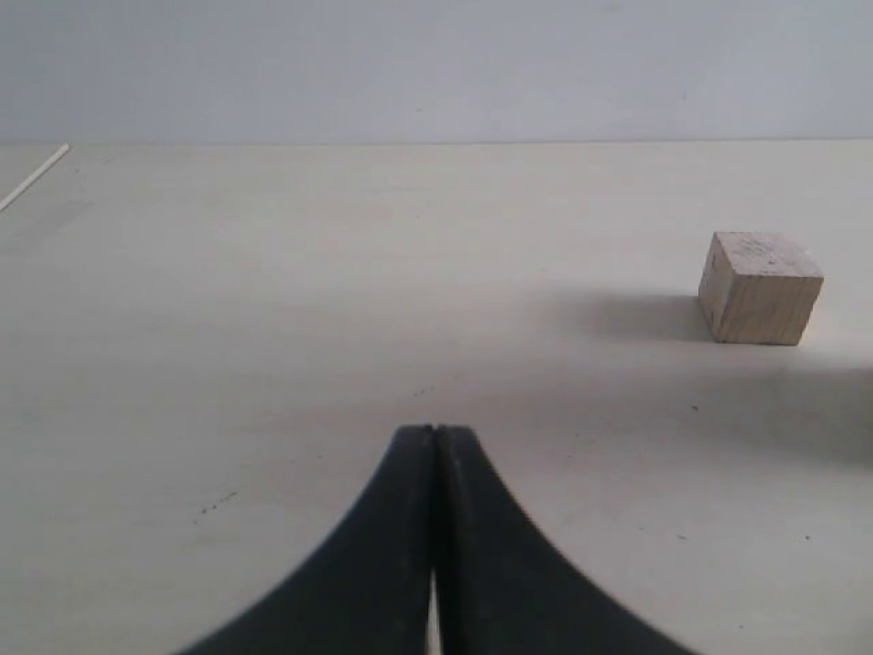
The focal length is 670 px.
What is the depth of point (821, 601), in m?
0.28
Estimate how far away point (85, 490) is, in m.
0.33
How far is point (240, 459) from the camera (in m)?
0.34
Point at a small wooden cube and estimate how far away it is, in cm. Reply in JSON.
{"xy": [761, 280], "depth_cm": 38.4}
